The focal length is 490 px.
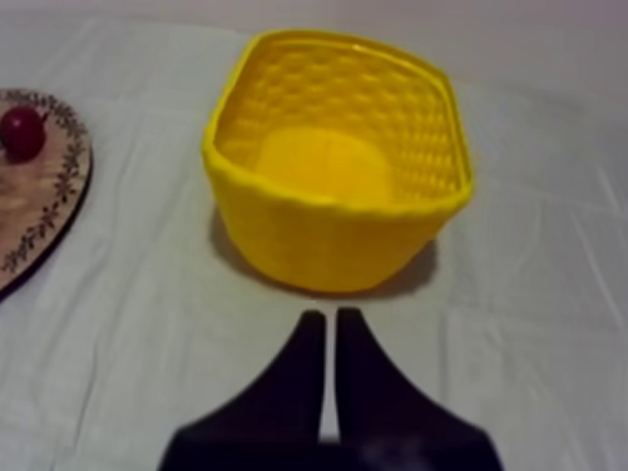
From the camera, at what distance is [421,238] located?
31.0 cm

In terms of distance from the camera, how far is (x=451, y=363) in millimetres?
337

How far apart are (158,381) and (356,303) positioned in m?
0.154

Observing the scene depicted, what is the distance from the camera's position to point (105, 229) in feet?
1.207

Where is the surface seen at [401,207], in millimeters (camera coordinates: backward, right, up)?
(-278, 50, 16)

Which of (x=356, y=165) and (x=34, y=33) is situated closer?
(x=356, y=165)

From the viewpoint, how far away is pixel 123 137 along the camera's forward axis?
1.452 ft

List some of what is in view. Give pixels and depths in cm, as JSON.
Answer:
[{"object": "basket", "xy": [335, 163], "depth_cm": 44.9}]

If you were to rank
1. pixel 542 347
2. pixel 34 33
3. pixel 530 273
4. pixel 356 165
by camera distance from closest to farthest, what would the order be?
pixel 542 347, pixel 530 273, pixel 356 165, pixel 34 33

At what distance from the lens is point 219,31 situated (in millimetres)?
599

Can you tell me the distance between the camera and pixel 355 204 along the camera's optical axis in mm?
273

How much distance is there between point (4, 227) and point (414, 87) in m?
0.379

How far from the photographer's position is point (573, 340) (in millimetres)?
363

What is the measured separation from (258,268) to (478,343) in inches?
6.89

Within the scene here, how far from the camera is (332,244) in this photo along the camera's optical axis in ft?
0.992

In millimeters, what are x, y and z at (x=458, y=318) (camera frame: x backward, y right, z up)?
(-363, 111, -65)

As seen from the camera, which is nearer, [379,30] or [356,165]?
[356,165]

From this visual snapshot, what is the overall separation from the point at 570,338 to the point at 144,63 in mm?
539
